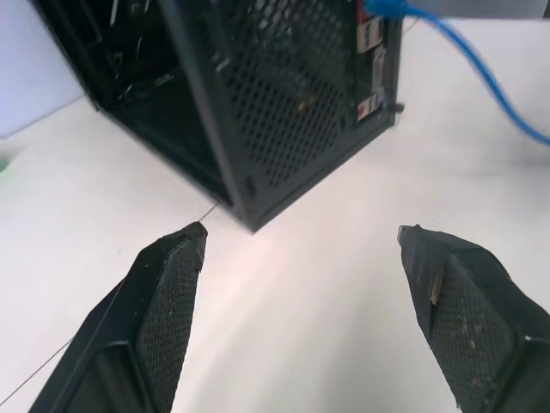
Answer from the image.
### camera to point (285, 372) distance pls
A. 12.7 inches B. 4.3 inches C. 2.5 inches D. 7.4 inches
D. 7.4 inches

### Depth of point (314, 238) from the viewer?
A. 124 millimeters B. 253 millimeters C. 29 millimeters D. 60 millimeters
B. 253 millimeters

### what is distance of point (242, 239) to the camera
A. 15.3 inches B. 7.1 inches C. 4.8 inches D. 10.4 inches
D. 10.4 inches

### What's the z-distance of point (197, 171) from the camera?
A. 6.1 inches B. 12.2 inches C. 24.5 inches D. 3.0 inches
B. 12.2 inches

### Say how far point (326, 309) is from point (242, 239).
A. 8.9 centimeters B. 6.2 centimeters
A. 8.9 centimeters

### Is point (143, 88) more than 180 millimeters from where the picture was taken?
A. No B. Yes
B. Yes

